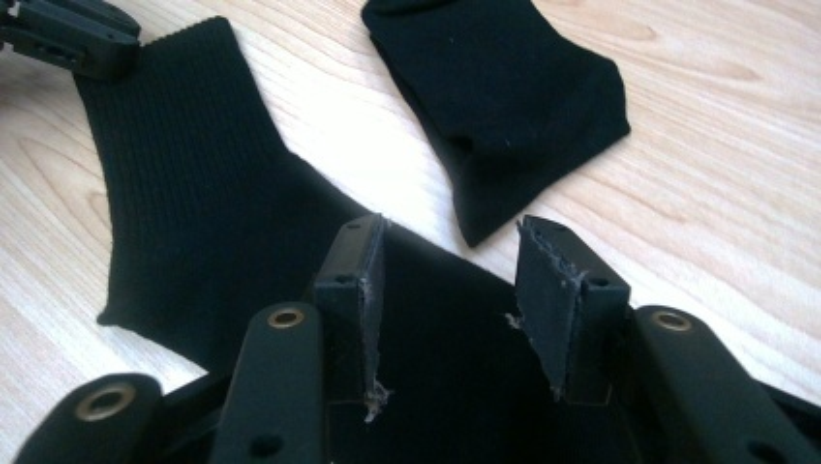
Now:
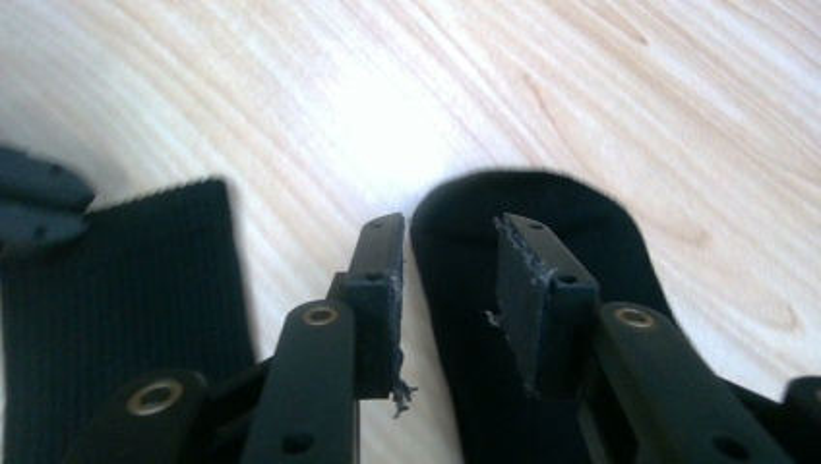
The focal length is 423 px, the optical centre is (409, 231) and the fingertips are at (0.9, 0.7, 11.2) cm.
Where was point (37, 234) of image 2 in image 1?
[109, 37]
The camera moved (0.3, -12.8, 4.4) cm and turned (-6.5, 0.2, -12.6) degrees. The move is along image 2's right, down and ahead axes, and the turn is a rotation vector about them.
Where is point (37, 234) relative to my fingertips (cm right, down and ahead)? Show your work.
Match in image 1: (109, 37)
Lens distortion: small
Corrected for the turn = (109, 37) rotated by (6.5, -0.2, 12.6) degrees = (144, -92)
Parallax in y = -92 − 234 = -326 px
Pixels from centre = -92 − 231 = -323 px
Depth = (focal length × move down − pixels from centre × move ahead) ÷ parallax = (423 × (-12.8) − (-323) × 4.4) ÷ (-326) = (-5414.4 − (-1421.2)) ÷ (-326) = -3993.2 ÷ (-326) = 12.2 cm
Right of the camera ≈ -10.9 cm
Down from the camera ≈ 0.1 cm
From the fingertips = (right, down, depth) − fingertips = (-10.9, 0.1, 12.2) − (0.9, 0.7, 11.2) = (-11.8, -0.6, 1.0) cm
If I closed now, would that point be between the fingertips? no
